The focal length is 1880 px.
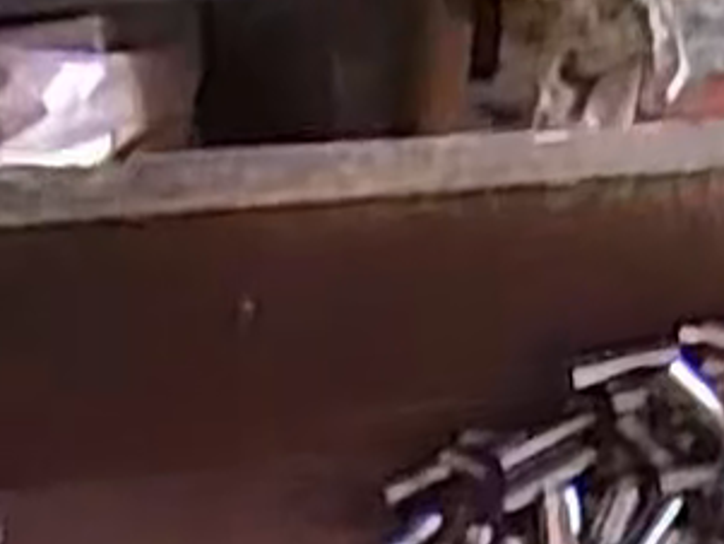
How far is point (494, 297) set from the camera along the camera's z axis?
57.4 cm

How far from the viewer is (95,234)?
53.6 centimetres

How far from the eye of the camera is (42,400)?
577 millimetres

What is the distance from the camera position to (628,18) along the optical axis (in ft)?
3.236

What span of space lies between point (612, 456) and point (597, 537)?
0.129 ft

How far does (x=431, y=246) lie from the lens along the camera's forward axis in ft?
1.835

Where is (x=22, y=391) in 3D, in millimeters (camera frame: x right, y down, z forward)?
(-98, 35, 574)

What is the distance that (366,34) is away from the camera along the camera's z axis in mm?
1068

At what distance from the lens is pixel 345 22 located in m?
1.054

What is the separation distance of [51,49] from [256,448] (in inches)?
22.14

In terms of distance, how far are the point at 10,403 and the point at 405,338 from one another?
0.117 m

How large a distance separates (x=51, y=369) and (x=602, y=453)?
16.6 centimetres

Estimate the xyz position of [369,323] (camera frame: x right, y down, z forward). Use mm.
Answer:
(2, 16, 575)

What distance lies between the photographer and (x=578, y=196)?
1.821 ft

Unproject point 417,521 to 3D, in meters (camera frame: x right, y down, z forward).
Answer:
(0.017, 0.076, 0.577)

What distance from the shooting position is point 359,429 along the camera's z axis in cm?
59.8

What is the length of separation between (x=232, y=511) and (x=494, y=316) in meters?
0.100
